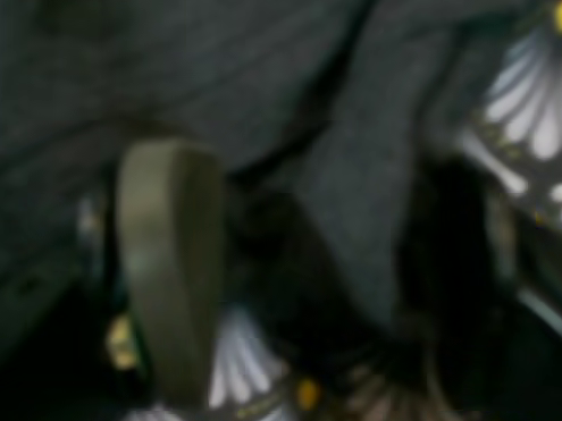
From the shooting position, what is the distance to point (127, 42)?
121 millimetres

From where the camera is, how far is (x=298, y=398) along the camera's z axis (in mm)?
123

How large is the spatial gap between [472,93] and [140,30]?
2.46 inches

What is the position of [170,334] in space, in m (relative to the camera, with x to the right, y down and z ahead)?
(-0.014, 0.017, 0.083)

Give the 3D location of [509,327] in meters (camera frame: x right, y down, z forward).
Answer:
(0.031, 0.016, 0.081)

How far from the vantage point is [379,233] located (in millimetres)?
97

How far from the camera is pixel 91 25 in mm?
123

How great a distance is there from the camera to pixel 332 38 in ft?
0.36

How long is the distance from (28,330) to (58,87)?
6.2cm

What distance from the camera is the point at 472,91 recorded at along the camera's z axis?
10.6 centimetres

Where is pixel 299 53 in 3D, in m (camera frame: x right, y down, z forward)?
(0.003, -0.027, 0.110)

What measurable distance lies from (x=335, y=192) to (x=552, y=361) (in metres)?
0.04

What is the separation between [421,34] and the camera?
102 mm

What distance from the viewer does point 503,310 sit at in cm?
7.9

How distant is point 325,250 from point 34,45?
0.07m

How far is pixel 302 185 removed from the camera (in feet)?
0.35

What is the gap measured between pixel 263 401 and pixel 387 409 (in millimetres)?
25
